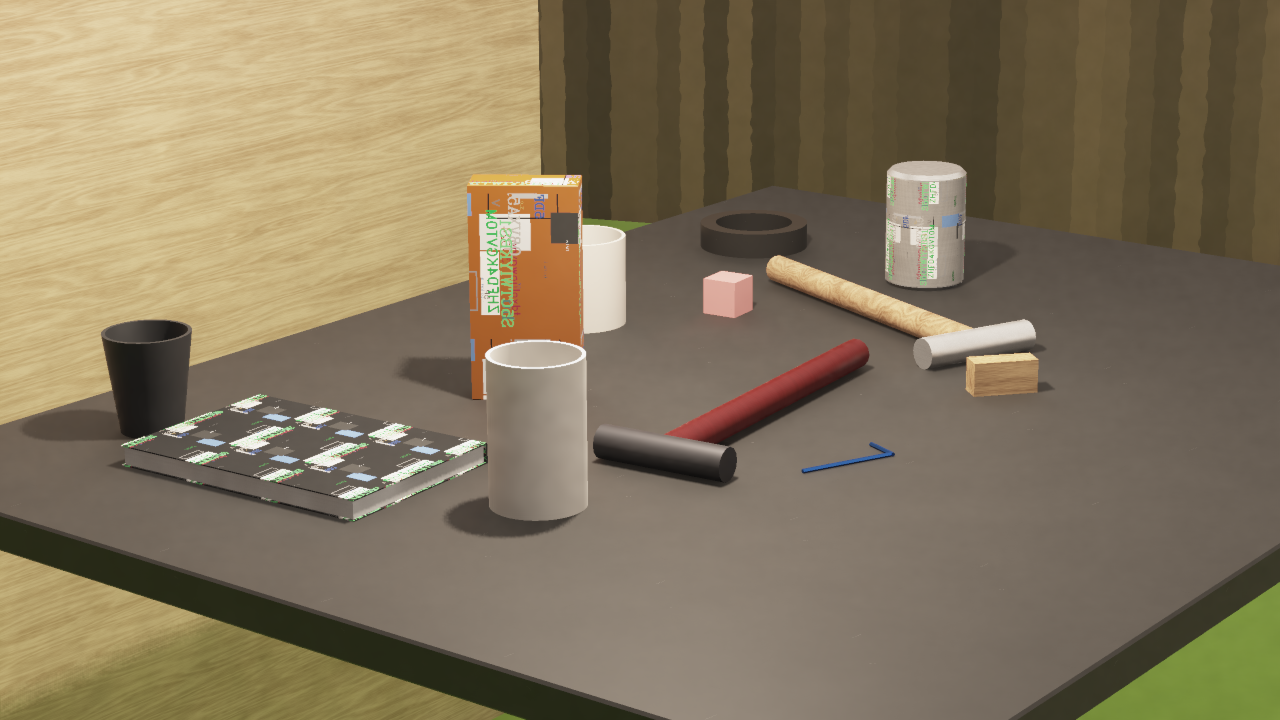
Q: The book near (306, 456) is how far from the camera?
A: 6.5 feet.
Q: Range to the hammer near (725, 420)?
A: 6.7 feet.
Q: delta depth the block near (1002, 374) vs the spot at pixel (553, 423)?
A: 1.0 feet.
